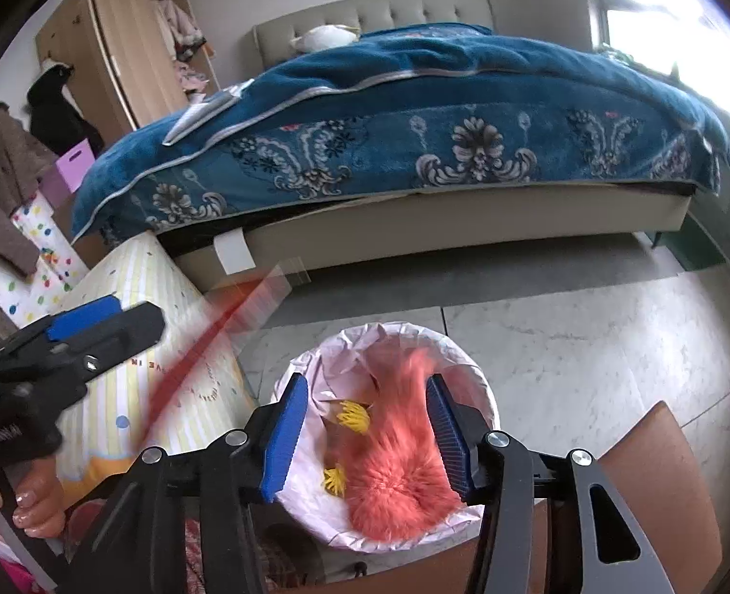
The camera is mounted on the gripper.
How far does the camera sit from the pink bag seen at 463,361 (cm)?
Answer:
About 31 centimeters.
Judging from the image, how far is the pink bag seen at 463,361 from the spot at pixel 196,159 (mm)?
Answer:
About 525 millimeters.
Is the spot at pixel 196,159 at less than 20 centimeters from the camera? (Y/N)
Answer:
N.
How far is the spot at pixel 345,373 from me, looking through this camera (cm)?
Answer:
About 39 centimeters.
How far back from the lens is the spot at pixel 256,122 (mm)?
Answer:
About 398 millimeters.
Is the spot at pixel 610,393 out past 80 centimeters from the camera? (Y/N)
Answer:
N.
